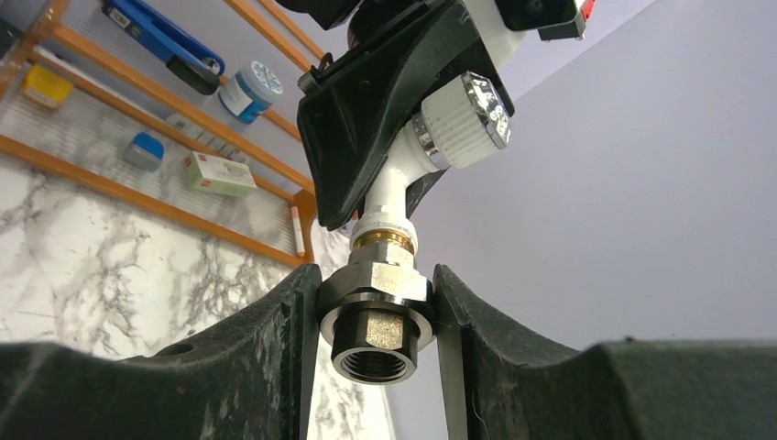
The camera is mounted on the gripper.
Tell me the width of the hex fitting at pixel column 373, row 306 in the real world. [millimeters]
36 millimeters
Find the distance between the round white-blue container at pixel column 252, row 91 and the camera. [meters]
0.556 meters
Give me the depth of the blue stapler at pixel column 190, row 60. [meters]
0.511 meters
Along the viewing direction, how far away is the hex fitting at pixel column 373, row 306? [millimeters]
121 millimeters
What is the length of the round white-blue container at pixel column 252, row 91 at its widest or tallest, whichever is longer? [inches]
3.3 inches
